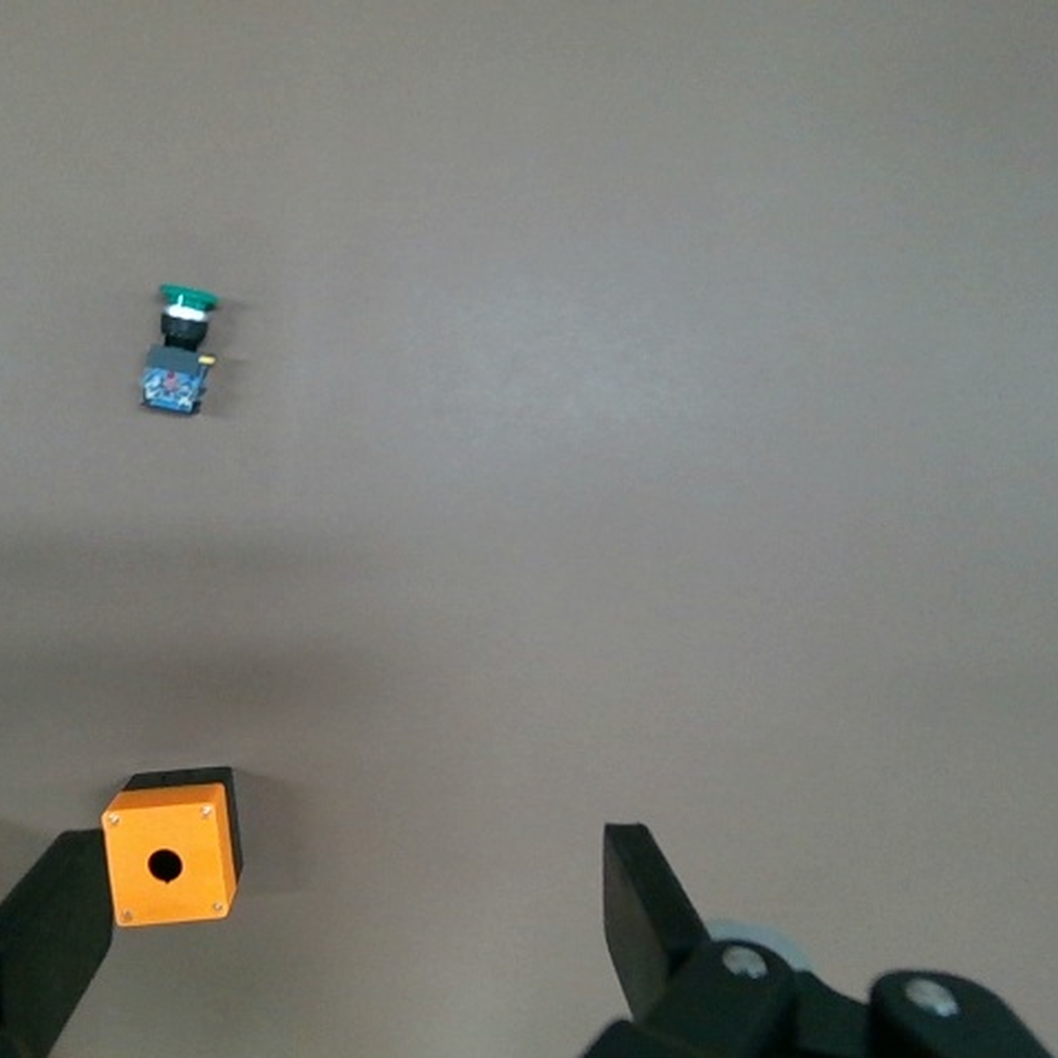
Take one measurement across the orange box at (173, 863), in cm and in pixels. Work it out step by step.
Real span ≈ 9.5 cm
Endpoints: (165, 773), (179, 920)
Apparent span = sqrt((179 - 165)^2 + (920 - 773)^2) = 148 px
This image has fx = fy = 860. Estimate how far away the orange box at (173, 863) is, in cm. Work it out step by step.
Distance = focal length * real span / apparent span = 860 * 9.5 / 148 = 55.2 cm
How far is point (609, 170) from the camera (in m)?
0.554
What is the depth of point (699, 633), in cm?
59.1
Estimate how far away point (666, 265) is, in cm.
56.2
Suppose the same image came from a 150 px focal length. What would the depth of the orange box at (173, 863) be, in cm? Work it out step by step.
Distance = focal length * real span / apparent span = 150 * 9.5 / 148 = 9.6 cm
